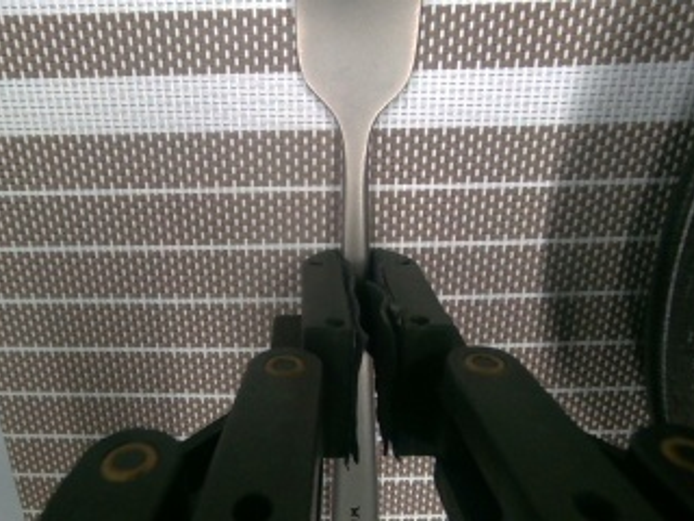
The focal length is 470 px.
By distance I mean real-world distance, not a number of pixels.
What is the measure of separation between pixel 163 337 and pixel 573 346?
0.098m

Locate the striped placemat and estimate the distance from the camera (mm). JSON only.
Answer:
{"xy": [124, 218], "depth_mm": 101}

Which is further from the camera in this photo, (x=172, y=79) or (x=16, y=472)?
(x=16, y=472)

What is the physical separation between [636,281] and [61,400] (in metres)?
0.143

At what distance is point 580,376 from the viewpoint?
0.118 m

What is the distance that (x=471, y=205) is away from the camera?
104mm

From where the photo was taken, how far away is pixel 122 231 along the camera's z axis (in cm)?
10.2

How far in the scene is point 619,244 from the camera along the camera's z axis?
108 millimetres

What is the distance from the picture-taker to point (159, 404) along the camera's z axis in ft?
0.386

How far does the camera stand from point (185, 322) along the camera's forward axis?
0.360 feet

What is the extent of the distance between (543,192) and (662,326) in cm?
3.5

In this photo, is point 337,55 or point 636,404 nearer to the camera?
point 337,55

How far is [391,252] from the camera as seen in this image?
10.1 cm

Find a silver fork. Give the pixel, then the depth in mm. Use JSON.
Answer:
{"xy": [354, 120], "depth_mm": 95}

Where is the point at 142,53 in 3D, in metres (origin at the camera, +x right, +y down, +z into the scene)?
(-0.041, -0.041, 0.090)

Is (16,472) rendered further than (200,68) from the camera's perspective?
Yes

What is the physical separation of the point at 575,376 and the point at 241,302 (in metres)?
0.083

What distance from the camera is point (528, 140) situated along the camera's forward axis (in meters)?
0.100

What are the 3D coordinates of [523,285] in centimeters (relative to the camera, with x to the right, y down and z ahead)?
(4.0, 0.6, 11.0)
